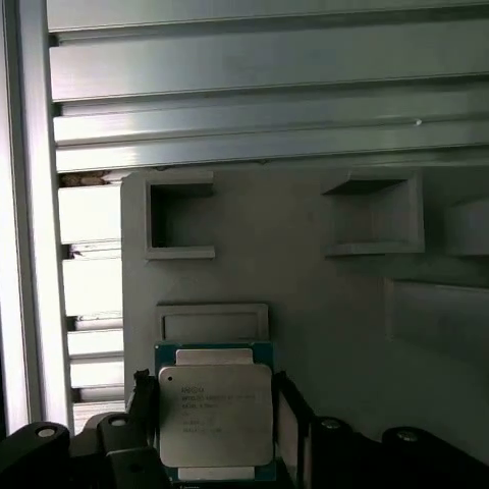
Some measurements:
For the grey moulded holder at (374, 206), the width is 5 cm.
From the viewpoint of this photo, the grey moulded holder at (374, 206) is 21 cm away.
